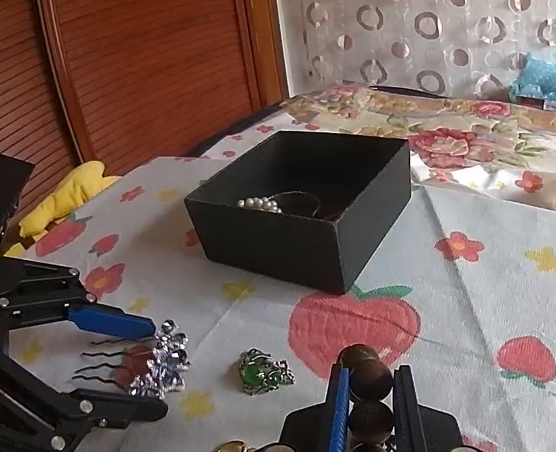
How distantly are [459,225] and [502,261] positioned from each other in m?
0.053

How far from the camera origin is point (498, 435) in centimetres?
14.9

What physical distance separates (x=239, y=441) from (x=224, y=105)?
128.2cm

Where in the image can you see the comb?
(157, 362)

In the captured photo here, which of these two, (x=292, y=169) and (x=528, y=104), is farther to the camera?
(x=528, y=104)

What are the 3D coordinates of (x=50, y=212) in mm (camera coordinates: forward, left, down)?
(670, 432, -38)

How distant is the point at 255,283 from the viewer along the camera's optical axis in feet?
0.936

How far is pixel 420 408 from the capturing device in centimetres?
8.9

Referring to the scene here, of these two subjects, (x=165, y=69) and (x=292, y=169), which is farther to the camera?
(x=165, y=69)

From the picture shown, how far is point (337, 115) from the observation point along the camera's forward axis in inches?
51.38

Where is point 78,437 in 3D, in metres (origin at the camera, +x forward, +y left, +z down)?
(0.159, 0.104, 0.095)

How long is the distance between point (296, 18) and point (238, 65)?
3.545 feet

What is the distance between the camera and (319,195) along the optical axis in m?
0.358

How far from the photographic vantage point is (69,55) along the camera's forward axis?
844 millimetres

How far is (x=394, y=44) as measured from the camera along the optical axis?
1953 mm

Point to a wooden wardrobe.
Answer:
[46,2]

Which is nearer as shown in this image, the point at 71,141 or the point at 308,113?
the point at 71,141

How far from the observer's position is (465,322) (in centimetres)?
21.2

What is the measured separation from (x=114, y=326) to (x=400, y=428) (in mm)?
214
